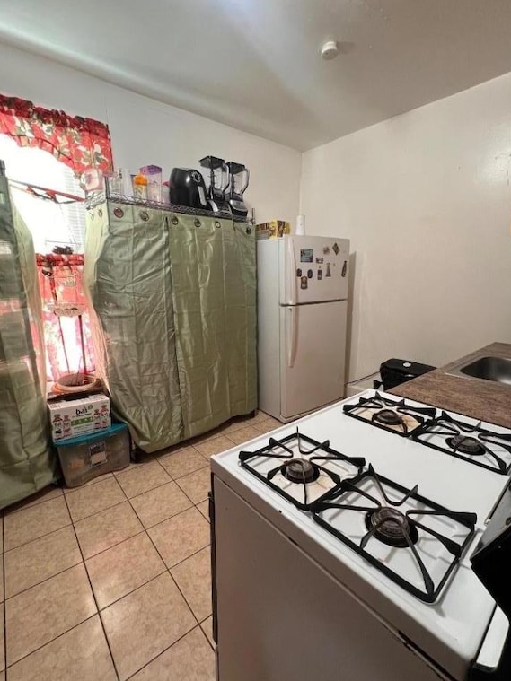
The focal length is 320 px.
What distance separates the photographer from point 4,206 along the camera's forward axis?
4.94 ft

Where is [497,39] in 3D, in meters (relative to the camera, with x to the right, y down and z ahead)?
(1.21, -1.50, 1.67)

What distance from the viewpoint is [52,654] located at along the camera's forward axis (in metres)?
1.04

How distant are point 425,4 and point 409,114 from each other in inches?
37.8

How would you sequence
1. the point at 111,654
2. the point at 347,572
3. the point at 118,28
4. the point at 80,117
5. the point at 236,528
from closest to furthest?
the point at 347,572 → the point at 236,528 → the point at 111,654 → the point at 118,28 → the point at 80,117

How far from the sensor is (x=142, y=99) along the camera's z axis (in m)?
2.17

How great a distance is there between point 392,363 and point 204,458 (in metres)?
1.51

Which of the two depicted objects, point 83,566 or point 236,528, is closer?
point 236,528

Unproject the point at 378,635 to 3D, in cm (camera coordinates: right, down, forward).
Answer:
(17, 40, 42)

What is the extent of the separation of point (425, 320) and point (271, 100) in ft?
6.19

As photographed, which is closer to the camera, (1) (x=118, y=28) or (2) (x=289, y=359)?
(1) (x=118, y=28)

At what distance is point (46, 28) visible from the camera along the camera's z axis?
1.61m

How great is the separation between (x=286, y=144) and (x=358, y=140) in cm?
64

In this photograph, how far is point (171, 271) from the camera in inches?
79.4

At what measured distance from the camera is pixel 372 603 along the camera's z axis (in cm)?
43

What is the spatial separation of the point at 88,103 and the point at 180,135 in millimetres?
591

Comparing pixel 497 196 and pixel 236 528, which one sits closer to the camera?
pixel 236 528

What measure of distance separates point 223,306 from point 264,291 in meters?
0.41

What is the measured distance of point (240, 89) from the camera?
2.09 m

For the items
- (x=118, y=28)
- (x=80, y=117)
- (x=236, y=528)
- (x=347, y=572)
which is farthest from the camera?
(x=80, y=117)

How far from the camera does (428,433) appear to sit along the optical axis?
846 mm

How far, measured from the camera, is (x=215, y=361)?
2327mm

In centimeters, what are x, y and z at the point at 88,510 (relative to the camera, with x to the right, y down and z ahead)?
(-89, 91, 168)
